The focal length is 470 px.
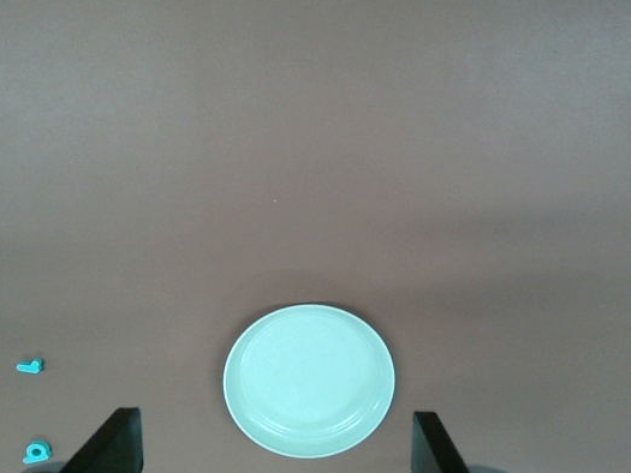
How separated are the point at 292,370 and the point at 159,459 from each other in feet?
0.69

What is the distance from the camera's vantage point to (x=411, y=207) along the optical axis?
0.52 metres

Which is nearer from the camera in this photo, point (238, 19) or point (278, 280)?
point (238, 19)

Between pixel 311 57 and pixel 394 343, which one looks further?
pixel 394 343

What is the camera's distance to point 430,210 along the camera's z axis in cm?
51.8

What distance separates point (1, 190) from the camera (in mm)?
495

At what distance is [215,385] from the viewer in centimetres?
55.4

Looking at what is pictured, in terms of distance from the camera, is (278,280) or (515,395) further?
(515,395)

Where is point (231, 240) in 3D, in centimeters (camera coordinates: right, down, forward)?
(-9.3, 0.5, 51.6)

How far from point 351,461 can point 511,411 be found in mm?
212

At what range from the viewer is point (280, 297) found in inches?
20.97

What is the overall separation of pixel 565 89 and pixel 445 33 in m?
0.14

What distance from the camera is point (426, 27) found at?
47.6cm

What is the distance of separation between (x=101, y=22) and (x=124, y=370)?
38.2cm

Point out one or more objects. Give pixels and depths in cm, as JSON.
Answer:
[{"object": "green plate", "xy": [310, 379], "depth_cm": 55.2}]

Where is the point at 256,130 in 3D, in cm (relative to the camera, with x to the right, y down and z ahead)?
(-6.2, -11.1, 49.2)

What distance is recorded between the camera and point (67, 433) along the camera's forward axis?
0.56m

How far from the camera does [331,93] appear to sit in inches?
19.17
